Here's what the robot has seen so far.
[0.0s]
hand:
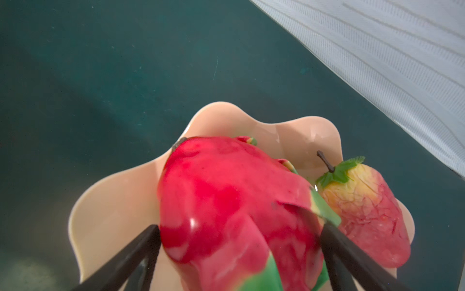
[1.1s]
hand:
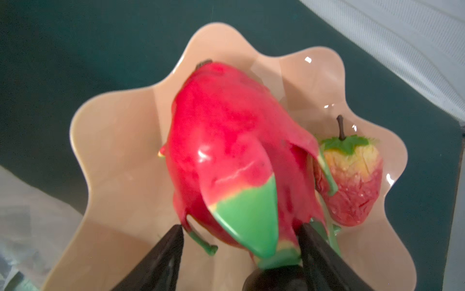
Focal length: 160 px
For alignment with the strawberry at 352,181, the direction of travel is right.
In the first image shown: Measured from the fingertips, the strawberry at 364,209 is 9.1 cm away.
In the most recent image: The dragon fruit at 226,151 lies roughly 5.2 cm from the fingertips.
